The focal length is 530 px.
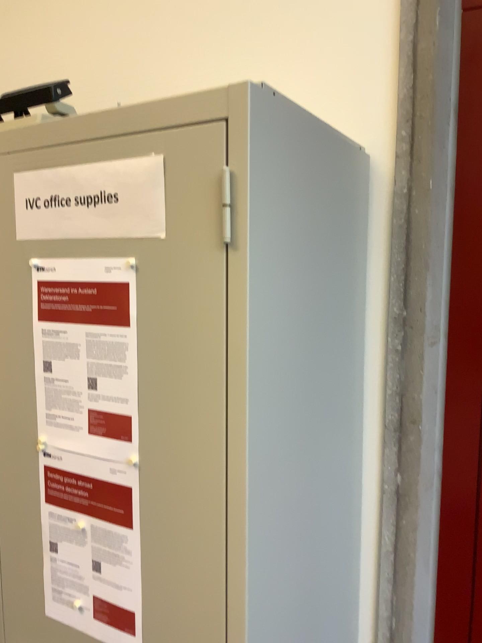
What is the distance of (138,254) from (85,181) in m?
0.14

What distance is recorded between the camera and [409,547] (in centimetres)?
110

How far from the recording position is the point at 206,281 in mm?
683

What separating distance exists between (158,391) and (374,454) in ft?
1.97

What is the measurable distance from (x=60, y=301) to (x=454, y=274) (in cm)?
76

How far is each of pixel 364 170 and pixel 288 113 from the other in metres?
0.35

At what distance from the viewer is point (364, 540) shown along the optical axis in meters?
1.15

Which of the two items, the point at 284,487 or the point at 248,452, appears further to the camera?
the point at 284,487

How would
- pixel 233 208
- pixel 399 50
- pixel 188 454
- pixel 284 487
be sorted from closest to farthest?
pixel 233 208 → pixel 188 454 → pixel 284 487 → pixel 399 50

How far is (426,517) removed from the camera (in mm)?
1104

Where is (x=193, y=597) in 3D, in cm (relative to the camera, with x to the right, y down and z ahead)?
(-6, 39, 74)

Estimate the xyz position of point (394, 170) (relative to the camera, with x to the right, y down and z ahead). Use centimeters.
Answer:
(31, -29, 106)

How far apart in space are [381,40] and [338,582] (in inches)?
41.8

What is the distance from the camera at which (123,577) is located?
2.63 ft

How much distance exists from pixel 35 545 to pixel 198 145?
71cm

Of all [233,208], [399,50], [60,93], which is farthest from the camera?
[399,50]

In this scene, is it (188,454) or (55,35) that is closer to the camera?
(188,454)

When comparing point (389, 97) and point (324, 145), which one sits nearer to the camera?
point (324, 145)

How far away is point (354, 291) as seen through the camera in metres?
1.03

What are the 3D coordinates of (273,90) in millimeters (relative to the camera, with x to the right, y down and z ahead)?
(45, -301, 720)

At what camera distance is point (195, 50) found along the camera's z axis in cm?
128

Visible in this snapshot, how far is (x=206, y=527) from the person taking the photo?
715 millimetres

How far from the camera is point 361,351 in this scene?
1.08 metres
